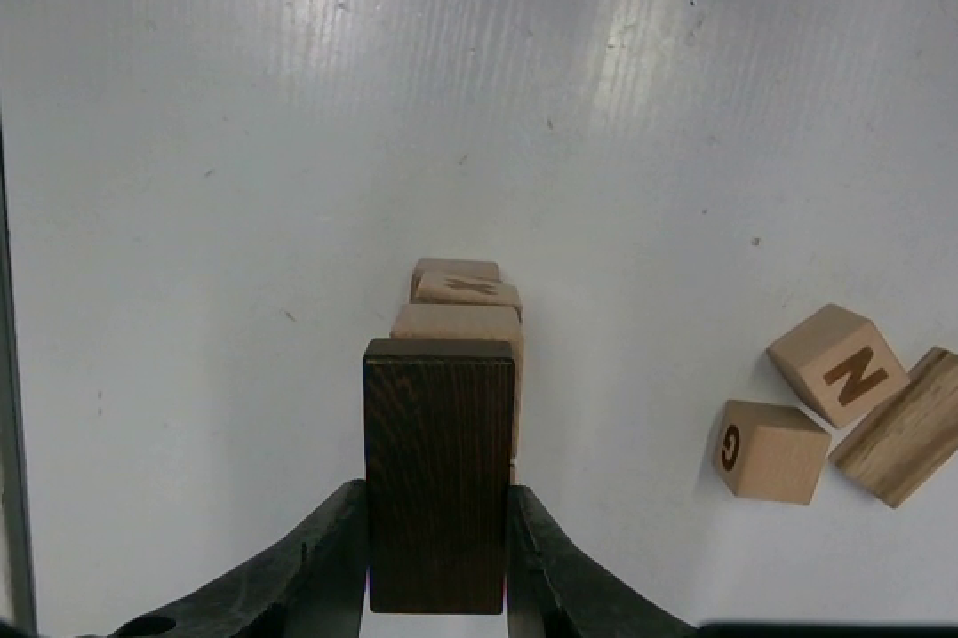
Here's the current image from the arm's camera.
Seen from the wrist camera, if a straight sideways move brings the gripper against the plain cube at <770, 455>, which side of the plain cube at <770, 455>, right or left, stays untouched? right
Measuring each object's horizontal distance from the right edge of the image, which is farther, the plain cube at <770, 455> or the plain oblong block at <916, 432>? the plain cube
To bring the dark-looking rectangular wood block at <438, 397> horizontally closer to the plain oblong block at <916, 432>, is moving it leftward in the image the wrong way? yes
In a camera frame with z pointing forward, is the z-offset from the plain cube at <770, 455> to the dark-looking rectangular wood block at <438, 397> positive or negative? negative
